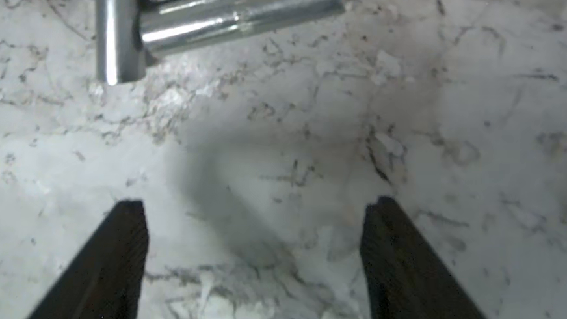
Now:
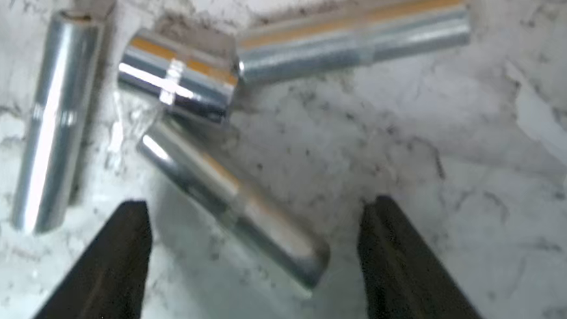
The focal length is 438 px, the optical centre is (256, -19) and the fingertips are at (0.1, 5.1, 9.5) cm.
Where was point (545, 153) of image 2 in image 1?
out of view
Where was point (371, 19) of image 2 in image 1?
out of view
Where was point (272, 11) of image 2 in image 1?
out of view
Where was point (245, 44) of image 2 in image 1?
out of view
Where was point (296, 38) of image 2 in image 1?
out of view
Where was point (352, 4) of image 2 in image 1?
out of view
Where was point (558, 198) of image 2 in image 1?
[556, 30]
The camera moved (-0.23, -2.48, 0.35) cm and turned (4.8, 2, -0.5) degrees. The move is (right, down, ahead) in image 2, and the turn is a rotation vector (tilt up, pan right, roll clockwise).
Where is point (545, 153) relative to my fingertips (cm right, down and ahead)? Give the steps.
Match in image 1: out of view, so can't triangulate
Estimated depth ≈ 9.4 cm
Right of the camera ≈ 6.2 cm
Down from the camera ≈ 3.5 cm
From the fingertips = (right, down, depth) - fingertips = (6.2, 3.5, 9.4) - (0.1, 5.1, 9.5) = (6.1, -1.6, -0.1) cm
Is that point where the fingertips would close? no
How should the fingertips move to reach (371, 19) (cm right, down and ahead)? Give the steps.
Match in image 1: out of view, so can't triangulate
Estimated depth ≈ 9.3 cm
Right of the camera = (x - centre x) · depth / focal length = (371 - 256) · 9.3 / 438 = 2.4 cm
Down from the camera = (y - centre y) · depth / focal length = (19 - (-19)) · 9.3 / 438 = 0.8 cm
From the fingertips = (right, down, depth) - fingertips = (2.4, 0.8, 9.3) - (0.1, 5.1, 9.5) = (2.3, -4.3, -0.2) cm
Is that point where the fingertips would close? no
